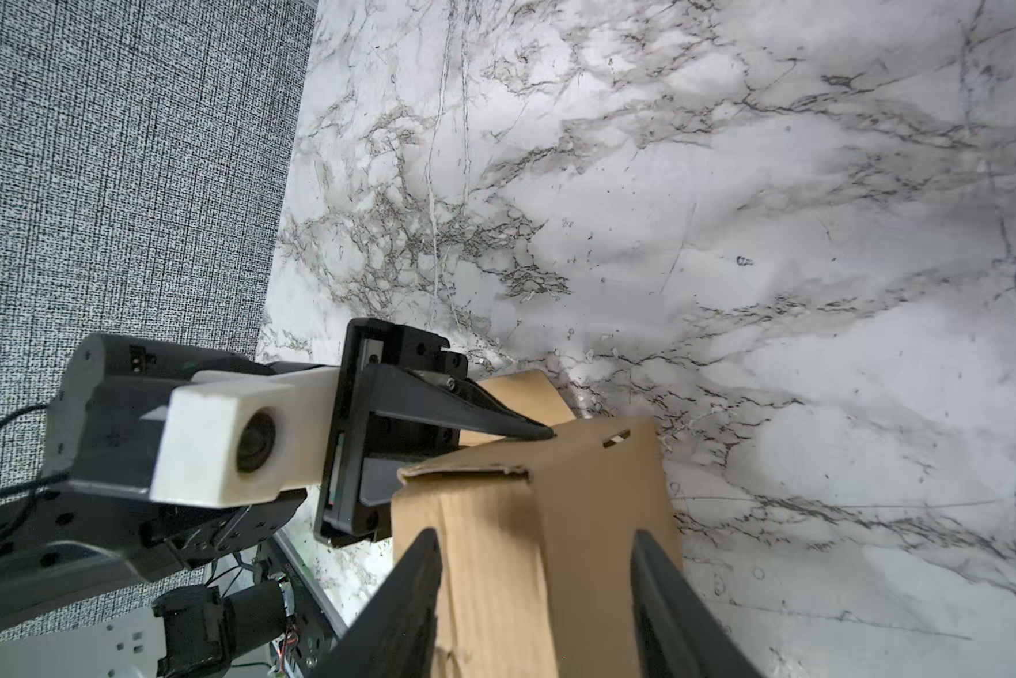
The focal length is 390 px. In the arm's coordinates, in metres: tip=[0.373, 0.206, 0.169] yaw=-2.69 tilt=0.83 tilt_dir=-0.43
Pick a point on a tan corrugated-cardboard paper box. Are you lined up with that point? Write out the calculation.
Tan corrugated-cardboard paper box: at (535, 512)
Where the gripper would land if it went straight down: (698, 465)
Error right in the image ≈ -0.012 m
Error up in the image ≈ 0.005 m (measured in the arm's xy plane; from this camera angle, the point appears below the landing spot)
Image right, in the arm's axes = (cos(yaw), sin(yaw)) = (cos(-2.69), sin(-2.69)) = (-0.900, -0.436)
Image up, in the arm's axes = (-sin(yaw), cos(yaw)) = (0.436, -0.900)
Move = error right · image right + error up · image up = -0.012 · (-0.900, -0.436) + 0.005 · (0.436, -0.900) = (0.013, 0.001) m
New position = tip + move = (0.373, 0.206) + (0.013, 0.001) = (0.386, 0.207) m
Length of the move = √(0.013² + 0.001²) = 0.013 m
Lined up (within 0.02 m)? 0.013 < 0.02, so yes
